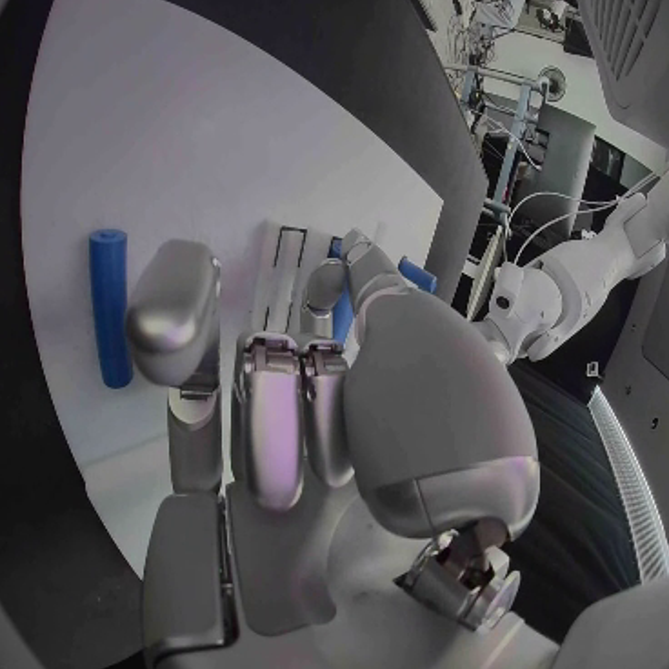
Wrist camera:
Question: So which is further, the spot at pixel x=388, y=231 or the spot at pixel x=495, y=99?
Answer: spot at pixel x=495, y=99

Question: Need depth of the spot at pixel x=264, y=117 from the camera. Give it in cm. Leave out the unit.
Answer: 10.0

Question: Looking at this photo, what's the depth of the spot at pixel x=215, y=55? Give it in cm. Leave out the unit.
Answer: 7.0

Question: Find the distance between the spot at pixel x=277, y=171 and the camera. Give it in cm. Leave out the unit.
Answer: 11.9

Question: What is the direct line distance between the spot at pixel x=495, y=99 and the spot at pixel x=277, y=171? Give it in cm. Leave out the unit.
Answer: 286.7

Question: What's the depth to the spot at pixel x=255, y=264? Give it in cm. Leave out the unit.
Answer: 13.3

